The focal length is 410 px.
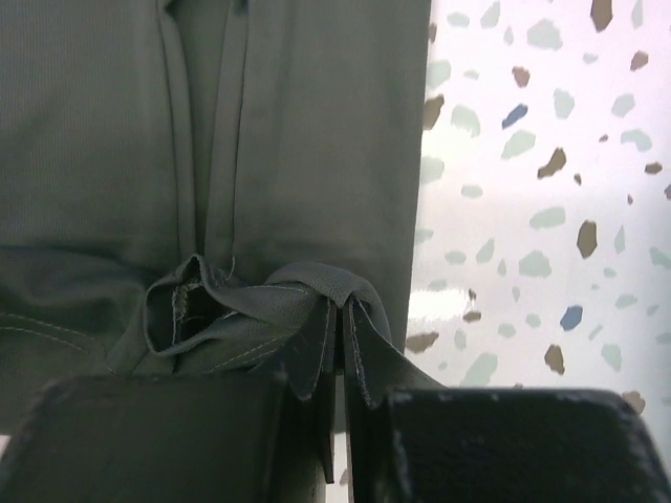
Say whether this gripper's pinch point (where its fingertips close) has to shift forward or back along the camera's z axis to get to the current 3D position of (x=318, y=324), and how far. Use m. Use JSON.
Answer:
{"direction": "back", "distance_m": 0.036}

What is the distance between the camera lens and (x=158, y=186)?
0.191 metres

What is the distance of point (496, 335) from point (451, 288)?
0.129 feet

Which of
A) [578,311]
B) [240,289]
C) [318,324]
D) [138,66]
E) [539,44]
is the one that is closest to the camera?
[318,324]

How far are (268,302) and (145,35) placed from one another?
135 mm

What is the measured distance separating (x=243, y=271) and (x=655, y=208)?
0.755 feet

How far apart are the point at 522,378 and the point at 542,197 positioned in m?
0.104

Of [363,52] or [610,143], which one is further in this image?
[610,143]

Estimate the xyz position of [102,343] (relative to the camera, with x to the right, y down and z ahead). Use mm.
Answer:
(-105, 37, 178)

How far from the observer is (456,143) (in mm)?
212

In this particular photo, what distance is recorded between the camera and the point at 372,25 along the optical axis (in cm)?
19.5

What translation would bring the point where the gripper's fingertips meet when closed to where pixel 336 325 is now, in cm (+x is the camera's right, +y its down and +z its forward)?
(-0.1, 0.1, -3.3)

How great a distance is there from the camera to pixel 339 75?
196mm

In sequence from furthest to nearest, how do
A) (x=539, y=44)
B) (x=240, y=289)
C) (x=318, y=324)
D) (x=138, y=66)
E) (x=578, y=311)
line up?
(x=578, y=311) → (x=539, y=44) → (x=138, y=66) → (x=240, y=289) → (x=318, y=324)

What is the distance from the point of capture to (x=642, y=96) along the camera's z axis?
0.220 metres

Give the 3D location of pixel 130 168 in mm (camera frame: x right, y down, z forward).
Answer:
(-98, -41, 189)

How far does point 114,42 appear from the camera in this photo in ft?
0.597

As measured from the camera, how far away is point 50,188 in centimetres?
18.7

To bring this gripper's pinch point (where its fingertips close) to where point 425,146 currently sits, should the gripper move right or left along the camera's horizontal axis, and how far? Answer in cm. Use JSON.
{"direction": "right", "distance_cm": 4.3}

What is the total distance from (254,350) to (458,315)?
0.119 meters

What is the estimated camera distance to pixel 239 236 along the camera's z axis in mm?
197

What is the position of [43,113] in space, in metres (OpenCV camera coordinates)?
(-0.135, -0.065, 0.183)

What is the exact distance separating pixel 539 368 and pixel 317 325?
0.179 meters

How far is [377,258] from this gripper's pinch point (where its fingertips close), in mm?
63

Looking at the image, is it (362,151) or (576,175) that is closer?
(362,151)

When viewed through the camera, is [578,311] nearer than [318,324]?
No

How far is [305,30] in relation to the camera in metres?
0.192
